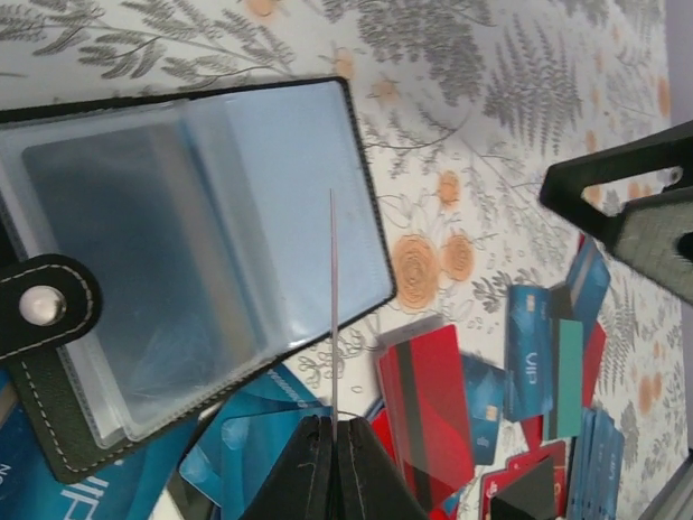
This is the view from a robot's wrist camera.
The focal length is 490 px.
[request] Would a robot that picked up the blue VIP card at 527,297 and carried it to the card holder at 165,189 need to move it farther from the camera or closer to the camera?
Options: closer | farther
[reply] closer
[request] In the frame, which way do you look from the card holder at 165,189 to find the red credit card at 421,364: down or up?
Options: up | down
[reply] down
[request] To get to the red credit card at 421,364, which way along the depth axis does the card holder at 165,189 move, closer to the camera or farther from it?
Options: closer | farther
[reply] farther
[request] To bring the red credit card at 421,364 to the card holder at 165,189, should the robot move it toward the left or the right side of the image?
Options: left | right
[reply] left
